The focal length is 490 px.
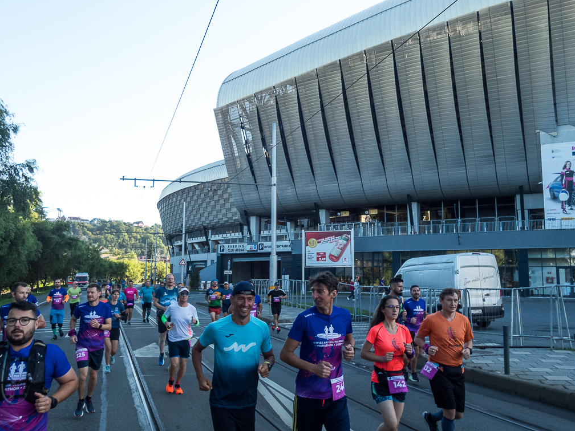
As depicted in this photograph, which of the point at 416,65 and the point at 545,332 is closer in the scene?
the point at 545,332

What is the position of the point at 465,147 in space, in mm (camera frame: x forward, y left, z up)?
(41966, -15288, 5803)

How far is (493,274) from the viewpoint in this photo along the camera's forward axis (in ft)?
60.9

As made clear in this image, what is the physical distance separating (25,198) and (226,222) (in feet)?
158

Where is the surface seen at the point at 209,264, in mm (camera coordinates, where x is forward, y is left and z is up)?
(73076, 11710, -7271)

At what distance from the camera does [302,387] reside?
4076mm

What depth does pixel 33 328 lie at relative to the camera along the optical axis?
131 inches

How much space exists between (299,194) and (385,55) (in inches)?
682

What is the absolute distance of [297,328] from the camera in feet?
13.8

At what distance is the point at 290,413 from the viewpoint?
6639mm

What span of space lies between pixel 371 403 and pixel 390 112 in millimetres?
38934

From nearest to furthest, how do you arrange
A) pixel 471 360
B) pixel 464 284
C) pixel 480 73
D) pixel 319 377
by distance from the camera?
1. pixel 319 377
2. pixel 471 360
3. pixel 464 284
4. pixel 480 73

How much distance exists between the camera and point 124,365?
10.4 metres

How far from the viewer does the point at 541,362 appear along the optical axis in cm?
1048

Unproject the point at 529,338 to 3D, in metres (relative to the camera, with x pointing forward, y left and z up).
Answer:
(14.29, -7.06, -3.60)

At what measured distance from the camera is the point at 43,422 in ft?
10.9

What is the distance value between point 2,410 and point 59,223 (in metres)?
58.6

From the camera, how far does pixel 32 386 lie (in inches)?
126

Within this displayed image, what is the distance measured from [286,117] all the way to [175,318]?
138ft

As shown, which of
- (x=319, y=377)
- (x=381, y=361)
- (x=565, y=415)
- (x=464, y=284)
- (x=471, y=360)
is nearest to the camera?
(x=319, y=377)

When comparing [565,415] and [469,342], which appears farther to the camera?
[565,415]

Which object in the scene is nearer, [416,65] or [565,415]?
[565,415]

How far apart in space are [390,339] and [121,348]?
9.82 meters
